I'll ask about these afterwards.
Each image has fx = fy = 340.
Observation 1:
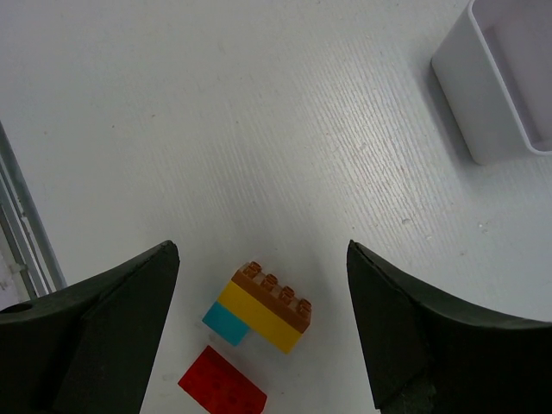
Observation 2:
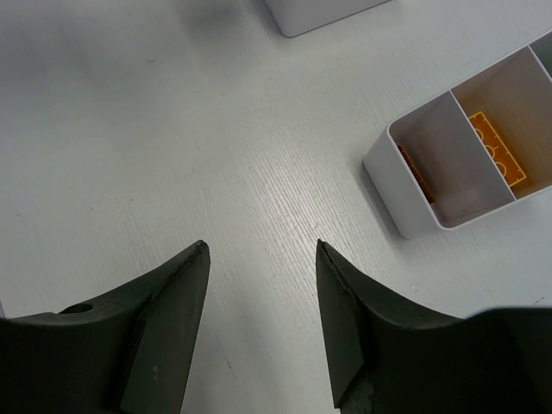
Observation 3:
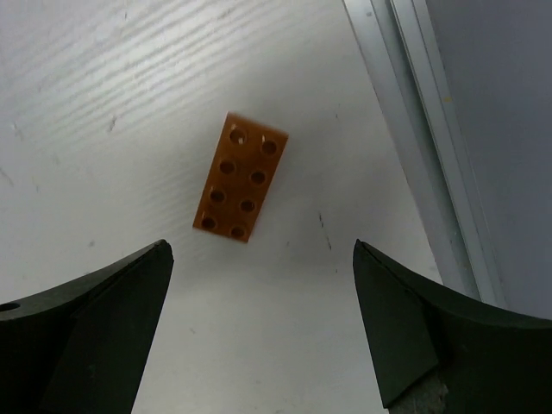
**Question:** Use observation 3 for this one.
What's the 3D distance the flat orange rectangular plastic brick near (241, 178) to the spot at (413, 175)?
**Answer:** approximately 0.099 m

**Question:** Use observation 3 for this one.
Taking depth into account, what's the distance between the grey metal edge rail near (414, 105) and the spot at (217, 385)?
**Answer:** approximately 0.229 m

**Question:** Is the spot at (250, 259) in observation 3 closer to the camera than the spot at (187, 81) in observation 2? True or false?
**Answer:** true

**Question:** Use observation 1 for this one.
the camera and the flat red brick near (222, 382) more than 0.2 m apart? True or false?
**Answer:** true

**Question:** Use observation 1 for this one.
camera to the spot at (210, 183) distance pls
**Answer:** approximately 0.274 m

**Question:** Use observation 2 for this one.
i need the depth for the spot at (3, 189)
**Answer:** approximately 0.309 m

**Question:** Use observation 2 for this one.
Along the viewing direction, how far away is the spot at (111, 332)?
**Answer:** approximately 0.062 m

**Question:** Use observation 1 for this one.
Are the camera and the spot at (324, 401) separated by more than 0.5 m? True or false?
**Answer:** false

